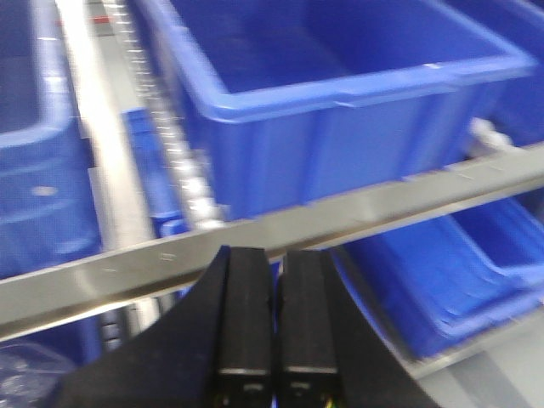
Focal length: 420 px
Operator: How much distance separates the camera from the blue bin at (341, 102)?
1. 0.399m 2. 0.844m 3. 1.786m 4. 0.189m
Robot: 1
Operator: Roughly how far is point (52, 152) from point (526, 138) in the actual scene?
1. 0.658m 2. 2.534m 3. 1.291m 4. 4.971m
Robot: 1
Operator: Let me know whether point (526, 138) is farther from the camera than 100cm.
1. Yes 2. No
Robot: 2
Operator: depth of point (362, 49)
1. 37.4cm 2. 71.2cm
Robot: 2
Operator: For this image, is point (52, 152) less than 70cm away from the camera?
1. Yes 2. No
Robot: 1
